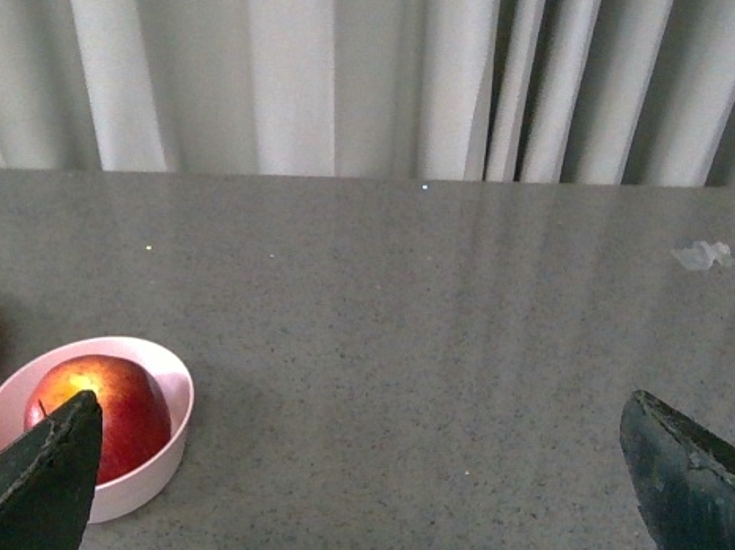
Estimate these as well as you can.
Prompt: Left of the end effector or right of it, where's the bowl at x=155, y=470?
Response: Left.

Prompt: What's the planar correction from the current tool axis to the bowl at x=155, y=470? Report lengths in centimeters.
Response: Left 9.3 centimeters, then down 20.0 centimeters.

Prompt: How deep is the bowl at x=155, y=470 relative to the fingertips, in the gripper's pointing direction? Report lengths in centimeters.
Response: 16.6 centimeters.

